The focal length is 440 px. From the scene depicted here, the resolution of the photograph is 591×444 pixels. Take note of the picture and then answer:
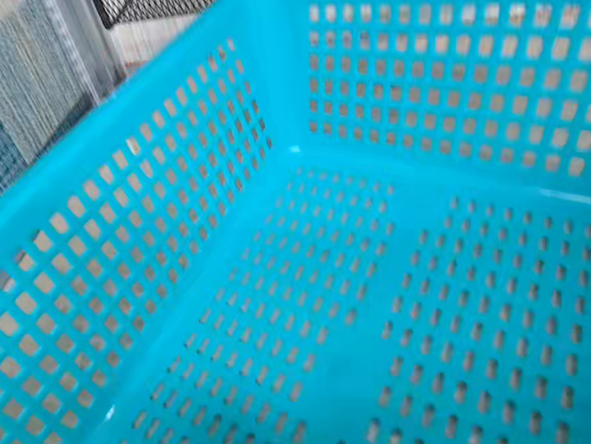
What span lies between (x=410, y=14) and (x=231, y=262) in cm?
17.0

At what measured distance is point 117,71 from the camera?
493 mm

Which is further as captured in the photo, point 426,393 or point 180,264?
point 180,264

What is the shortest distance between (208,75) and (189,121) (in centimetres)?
3.1

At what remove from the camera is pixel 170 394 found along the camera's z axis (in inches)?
8.37

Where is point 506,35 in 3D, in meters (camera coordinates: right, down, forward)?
(0.107, -0.091, 0.255)

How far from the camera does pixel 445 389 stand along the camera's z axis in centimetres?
20.6

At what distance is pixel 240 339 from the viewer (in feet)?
0.76

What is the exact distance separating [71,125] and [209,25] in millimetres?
277

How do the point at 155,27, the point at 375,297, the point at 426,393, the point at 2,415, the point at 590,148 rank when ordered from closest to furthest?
the point at 2,415 < the point at 426,393 < the point at 375,297 < the point at 590,148 < the point at 155,27

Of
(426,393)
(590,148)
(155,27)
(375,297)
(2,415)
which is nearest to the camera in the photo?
(2,415)

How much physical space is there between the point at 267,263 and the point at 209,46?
12.7 centimetres

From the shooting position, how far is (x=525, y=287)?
9.33 inches

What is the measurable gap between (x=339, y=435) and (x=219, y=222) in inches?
5.47

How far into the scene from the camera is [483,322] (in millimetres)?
226

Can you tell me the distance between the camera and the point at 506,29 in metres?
0.25

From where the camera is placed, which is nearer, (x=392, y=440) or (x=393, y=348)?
(x=392, y=440)

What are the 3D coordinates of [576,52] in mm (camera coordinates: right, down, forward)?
(136, -78, 247)

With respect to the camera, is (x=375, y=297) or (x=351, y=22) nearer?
(x=375, y=297)

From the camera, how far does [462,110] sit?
0.28m

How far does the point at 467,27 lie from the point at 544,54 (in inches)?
1.56

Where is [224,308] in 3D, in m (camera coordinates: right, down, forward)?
(-0.042, 0.046, 0.245)

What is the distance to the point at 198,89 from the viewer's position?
257mm
